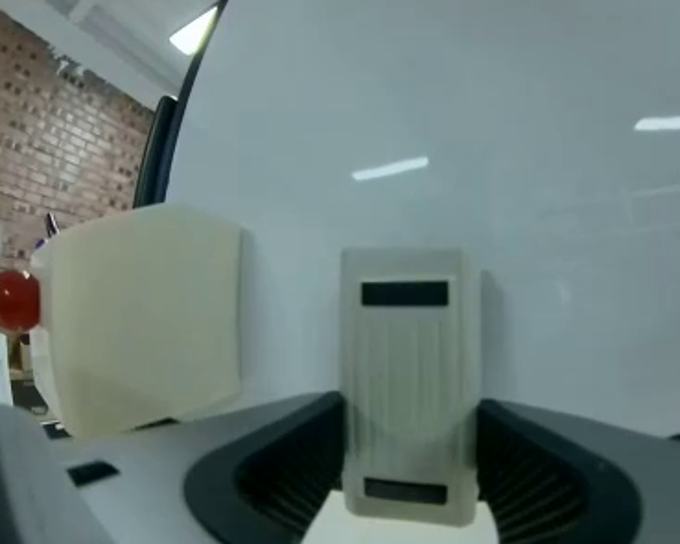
Operator: The spot at pixel (x=325, y=371) — depth (centimetres)? Digits only.
Robot: 14.1
Operator: How far is the spot at pixel (x=371, y=356) from where the picture was taken (centimetres)? Digits only.
Robot: 9.2
Operator: If I'm looking through this camera, how far away is the spot at pixel (x=441, y=308) (centimetres)? Digits only.
Robot: 8.2
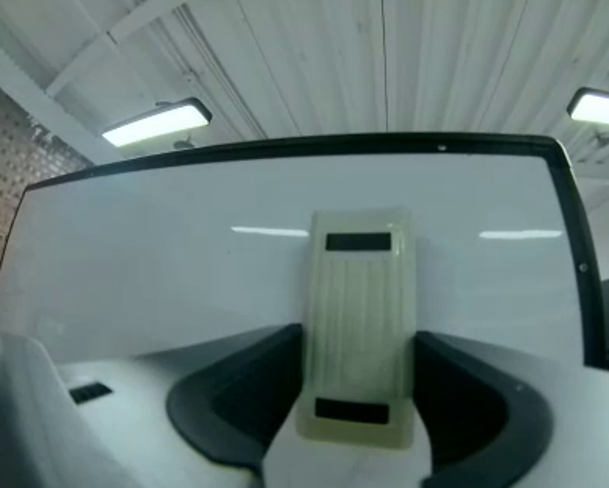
Operator: The spot at pixel (x=228, y=309) — depth (centimetres)? Digits only.
Robot: 16.6
Operator: How far is the spot at pixel (x=181, y=52) from where the picture was taken (centimetres)? Digits only.
Robot: 126.0
Operator: If I'm looking through this camera, how far away is the spot at pixel (x=318, y=292) (centimetres)? Digits only.
Robot: 10.9
